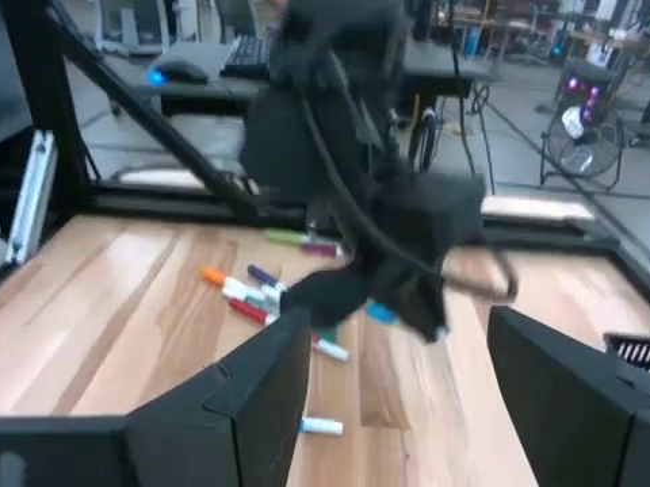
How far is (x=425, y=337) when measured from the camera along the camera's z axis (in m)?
0.34

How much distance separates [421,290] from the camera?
1.029 feet

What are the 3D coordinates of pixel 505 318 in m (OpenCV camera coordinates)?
(0.040, 0.016, 0.093)

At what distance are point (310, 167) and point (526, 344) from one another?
167mm

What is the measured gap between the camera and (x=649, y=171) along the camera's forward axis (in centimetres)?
324.9

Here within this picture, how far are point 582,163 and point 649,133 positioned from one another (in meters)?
1.44

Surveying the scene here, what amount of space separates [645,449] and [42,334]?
0.47 m

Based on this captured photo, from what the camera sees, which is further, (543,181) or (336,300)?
(543,181)

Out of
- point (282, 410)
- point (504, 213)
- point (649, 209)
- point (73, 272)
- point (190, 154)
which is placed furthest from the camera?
point (649, 209)

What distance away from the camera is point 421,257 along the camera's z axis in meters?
0.27

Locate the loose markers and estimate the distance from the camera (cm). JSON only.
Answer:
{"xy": [249, 290], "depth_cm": 47.0}

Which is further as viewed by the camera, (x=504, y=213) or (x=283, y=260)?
(x=504, y=213)

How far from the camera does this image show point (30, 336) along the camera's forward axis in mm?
407

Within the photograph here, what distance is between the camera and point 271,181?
0.761 ft

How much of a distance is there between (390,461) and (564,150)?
10.617 feet

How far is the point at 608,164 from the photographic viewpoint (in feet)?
9.57

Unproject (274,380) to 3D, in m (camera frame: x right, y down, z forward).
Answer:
(-0.008, 0.023, 0.075)

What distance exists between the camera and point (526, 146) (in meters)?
3.51
